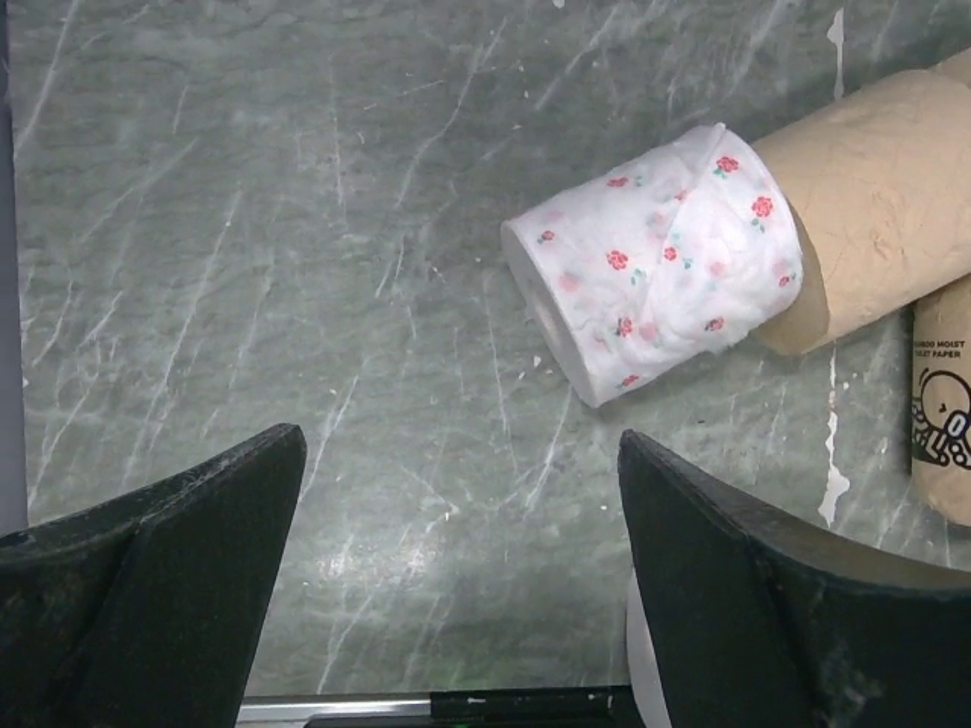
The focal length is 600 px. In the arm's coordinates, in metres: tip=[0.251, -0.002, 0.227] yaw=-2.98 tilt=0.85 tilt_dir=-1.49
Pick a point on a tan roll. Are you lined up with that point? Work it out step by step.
Tan roll: pixel (871, 170)
Going straight down, the gripper lands at: (463, 389)
Offset right in the image ≈ 0.187 m
Offset up in the image ≈ 0.105 m
Image right, in the arm's axes = (cos(yaw), sin(yaw)) = (cos(-2.98), sin(-2.98)) = (-0.987, -0.161)
Image up, in the arm's axes = (-sin(yaw), cos(yaw)) = (0.161, -0.987)
Move = offset right * image right + offset up * image up = 0.187 * (-0.987, -0.161) + 0.105 * (0.161, -0.987) = (-0.168, -0.134) m
New position = tip + move = (0.251, -0.002) + (-0.168, -0.134) = (0.083, -0.136) m
Distance to move = sqrt((-0.168)^2 + (-0.134)^2) = 0.215 m
Lined up (within 0.02 m)? 0.215 >= 0.02, so no
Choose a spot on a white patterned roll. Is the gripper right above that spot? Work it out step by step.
White patterned roll: pixel (653, 264)
Going straight down, the gripper lands at: (463, 389)
Offset right in the image ≈ 0.082 m
Offset up in the image ≈ 0.061 m
Image right, in the arm's axes = (cos(yaw), sin(yaw)) = (cos(-2.98), sin(-2.98)) = (-0.987, -0.161)
Image up, in the arm's axes = (-sin(yaw), cos(yaw)) = (0.161, -0.987)
Move = offset right * image right + offset up * image up = 0.082 * (-0.987, -0.161) + 0.061 * (0.161, -0.987) = (-0.071, -0.073) m
New position = tip + move = (0.251, -0.002) + (-0.071, -0.073) = (0.180, -0.075) m
Distance to move = sqrt((-0.071)^2 + (-0.073)^2) = 0.102 m
Lined up (within 0.02 m)? 0.102 >= 0.02, so no
